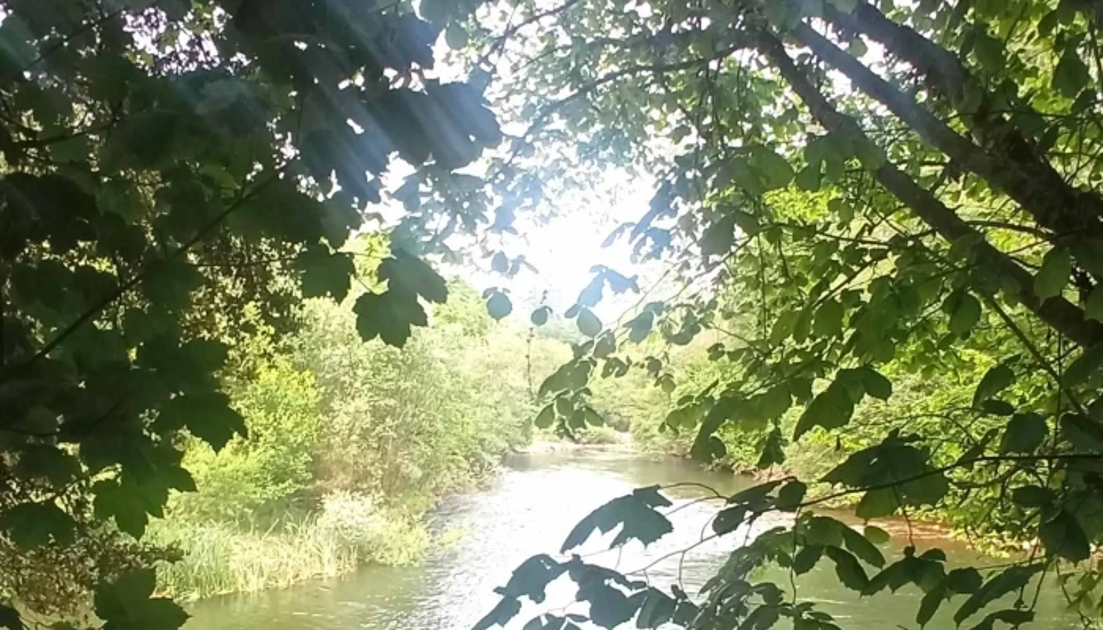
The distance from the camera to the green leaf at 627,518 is 162 cm.
